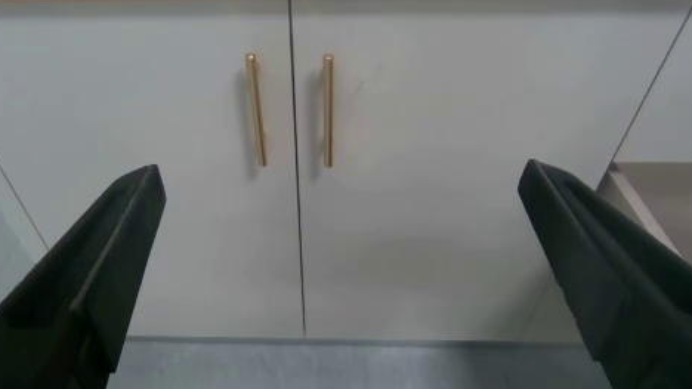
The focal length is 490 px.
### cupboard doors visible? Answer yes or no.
yes

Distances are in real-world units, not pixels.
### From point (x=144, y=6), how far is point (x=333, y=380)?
~32.3 inches

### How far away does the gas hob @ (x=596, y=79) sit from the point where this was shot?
The camera can't see the gas hob from here.

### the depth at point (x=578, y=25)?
~20.4 inches

